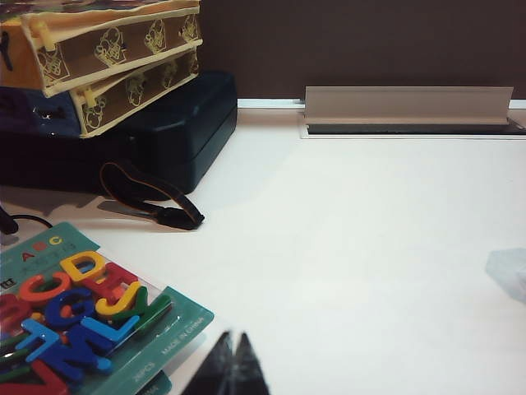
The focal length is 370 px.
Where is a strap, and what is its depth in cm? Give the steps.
Pixel: (121, 177)
Endpoints: (100, 168), (200, 223)
Size in pixels = √((200 − 100)² + (223 − 168)²) = 114 px
Real size ≈ 12.1 cm
Distance from the camera = focal length × real size / size in pixels = 370 × 12.1 / 114 = 39.3 cm
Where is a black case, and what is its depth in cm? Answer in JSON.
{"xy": [174, 137], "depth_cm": 40.5}
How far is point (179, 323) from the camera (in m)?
0.248
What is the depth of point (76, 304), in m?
0.247
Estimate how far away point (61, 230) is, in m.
0.329
